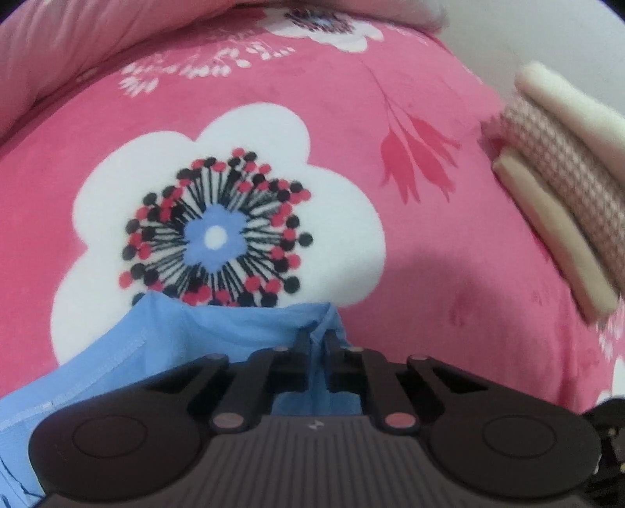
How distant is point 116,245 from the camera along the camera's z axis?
0.154 m

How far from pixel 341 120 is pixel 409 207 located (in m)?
0.105

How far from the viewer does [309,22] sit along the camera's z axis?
35.2 centimetres

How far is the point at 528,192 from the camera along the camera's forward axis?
25.8cm

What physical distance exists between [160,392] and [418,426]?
6.6 cm

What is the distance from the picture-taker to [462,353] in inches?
7.25

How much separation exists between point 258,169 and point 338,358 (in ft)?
0.505

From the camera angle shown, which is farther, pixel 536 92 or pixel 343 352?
pixel 536 92

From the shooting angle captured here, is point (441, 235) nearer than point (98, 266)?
No

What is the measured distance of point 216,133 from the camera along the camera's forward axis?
20.7 centimetres

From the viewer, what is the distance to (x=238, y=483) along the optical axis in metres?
0.040

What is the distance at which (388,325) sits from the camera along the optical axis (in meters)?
0.179

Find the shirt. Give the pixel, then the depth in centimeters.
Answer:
[234,324], 14.0 centimeters

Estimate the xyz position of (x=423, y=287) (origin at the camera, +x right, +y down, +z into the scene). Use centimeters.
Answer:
(7.4, 1.8, 19.7)

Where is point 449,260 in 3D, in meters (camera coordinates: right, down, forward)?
(0.104, -0.001, 0.214)

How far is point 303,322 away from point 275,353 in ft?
0.171

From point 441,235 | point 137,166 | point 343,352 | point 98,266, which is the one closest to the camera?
point 343,352

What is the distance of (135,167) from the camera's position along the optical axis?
0.583 feet
